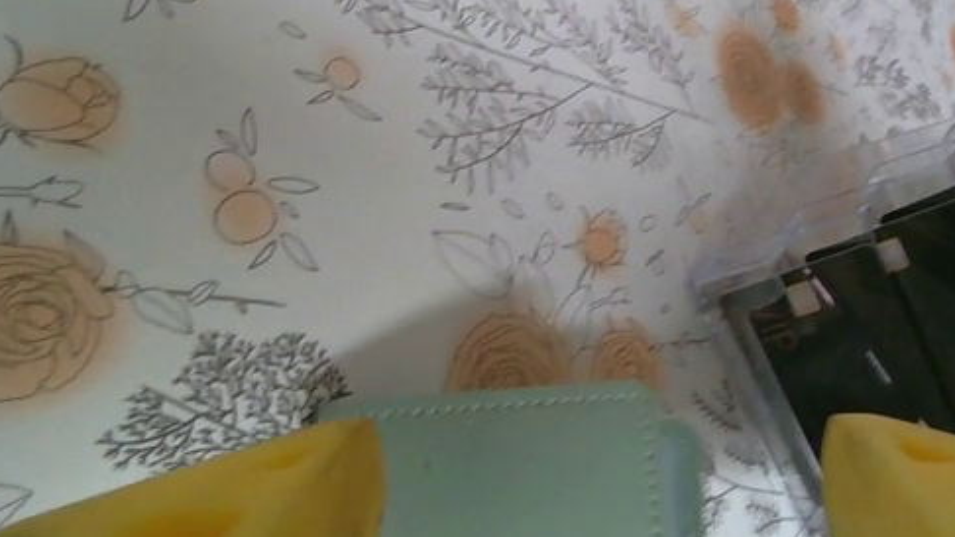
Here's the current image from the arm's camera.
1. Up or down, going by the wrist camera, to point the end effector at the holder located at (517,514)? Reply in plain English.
It's down.
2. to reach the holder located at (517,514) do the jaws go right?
No
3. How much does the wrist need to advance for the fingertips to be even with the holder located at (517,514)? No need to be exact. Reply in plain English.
Around 1 inch to go.
